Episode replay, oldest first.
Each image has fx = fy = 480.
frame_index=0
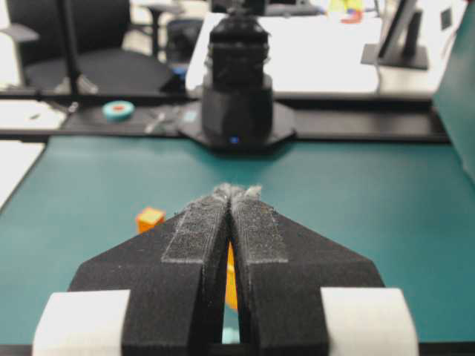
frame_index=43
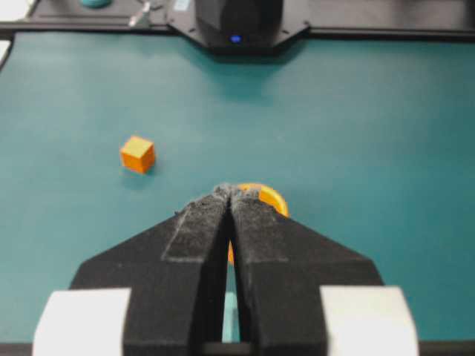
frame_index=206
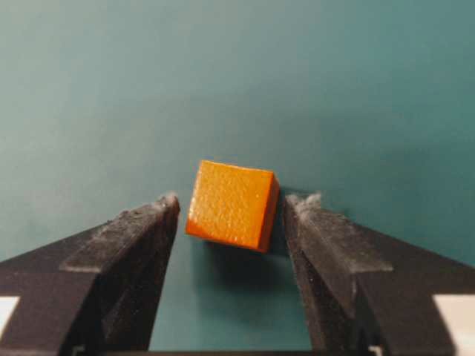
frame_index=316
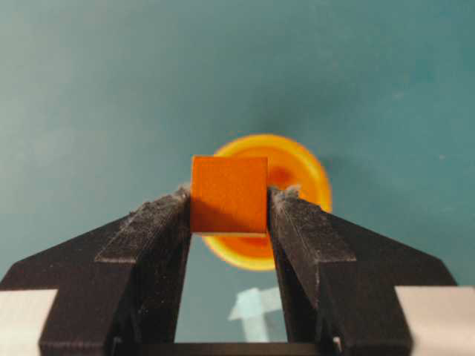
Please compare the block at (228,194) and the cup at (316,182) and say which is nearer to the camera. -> The block.
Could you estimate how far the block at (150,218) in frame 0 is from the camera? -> ~0.580 metres.
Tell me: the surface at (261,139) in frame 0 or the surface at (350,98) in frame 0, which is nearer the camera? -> The surface at (261,139) in frame 0.
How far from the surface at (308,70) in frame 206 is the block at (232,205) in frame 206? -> ~0.060 metres.
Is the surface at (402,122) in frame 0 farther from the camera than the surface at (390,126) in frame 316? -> Yes.
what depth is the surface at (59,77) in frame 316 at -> ~0.279 metres.
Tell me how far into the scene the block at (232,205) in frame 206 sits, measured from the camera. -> ~0.139 metres.
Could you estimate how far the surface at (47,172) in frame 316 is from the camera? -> ~0.277 metres.
